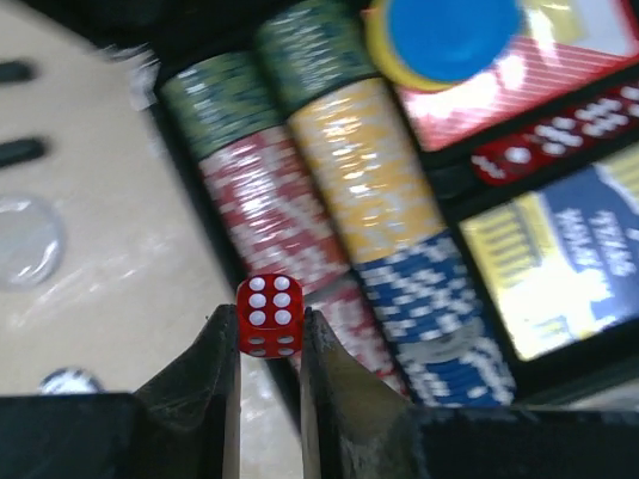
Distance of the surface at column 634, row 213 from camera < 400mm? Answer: Yes
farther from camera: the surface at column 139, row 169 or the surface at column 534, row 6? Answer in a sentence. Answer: That's the surface at column 139, row 169.
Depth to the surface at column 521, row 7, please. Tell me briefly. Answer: Close to 211mm.
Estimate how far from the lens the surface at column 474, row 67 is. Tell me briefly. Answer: Maybe 204mm.
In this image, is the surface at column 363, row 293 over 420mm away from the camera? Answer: No
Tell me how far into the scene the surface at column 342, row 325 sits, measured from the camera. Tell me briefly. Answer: Looks like 213mm.
